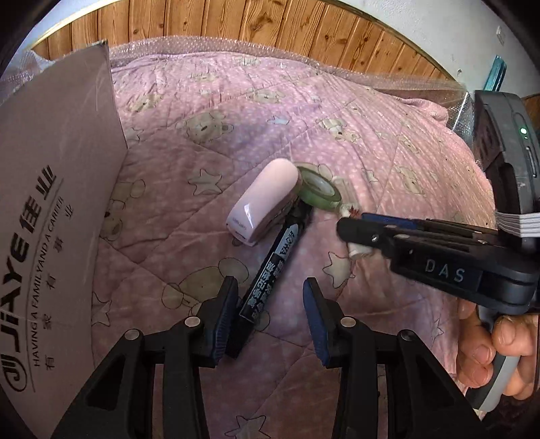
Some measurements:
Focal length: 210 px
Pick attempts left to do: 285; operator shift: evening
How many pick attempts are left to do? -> 285 pick attempts
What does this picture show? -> Black gripper fingers reach over a patterned tablecloth with a few small items on it, beside a large printed box and a hand holding a black device.
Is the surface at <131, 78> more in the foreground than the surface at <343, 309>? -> no
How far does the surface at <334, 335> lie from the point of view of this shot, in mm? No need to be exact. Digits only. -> 71
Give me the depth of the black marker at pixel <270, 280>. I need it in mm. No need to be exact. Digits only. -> 123
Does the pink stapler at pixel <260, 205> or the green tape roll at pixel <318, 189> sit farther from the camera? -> green tape roll
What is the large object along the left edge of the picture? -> A box with printed lettering
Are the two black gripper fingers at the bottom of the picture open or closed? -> Open
